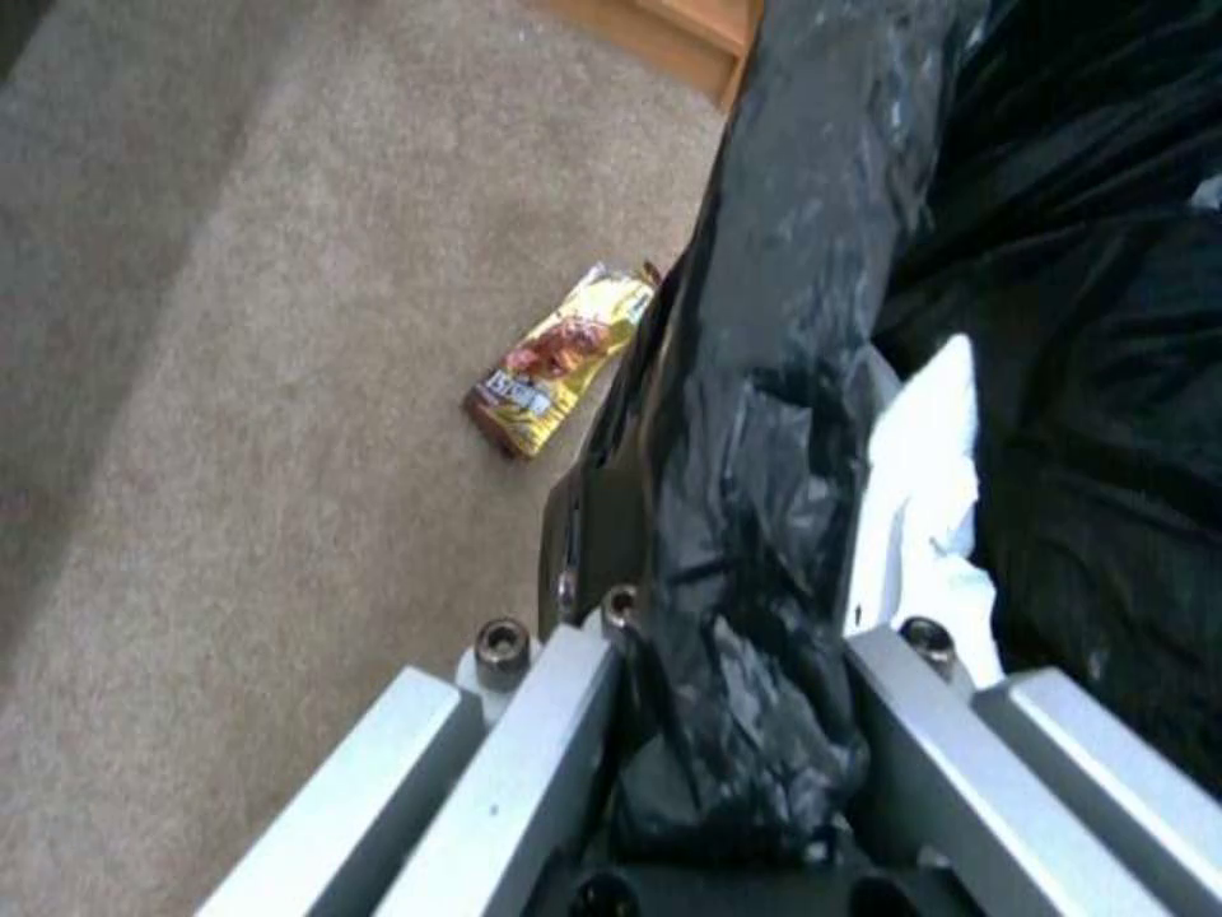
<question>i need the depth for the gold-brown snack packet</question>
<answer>~0.558 m</answer>
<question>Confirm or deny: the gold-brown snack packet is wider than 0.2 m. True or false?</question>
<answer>false</answer>
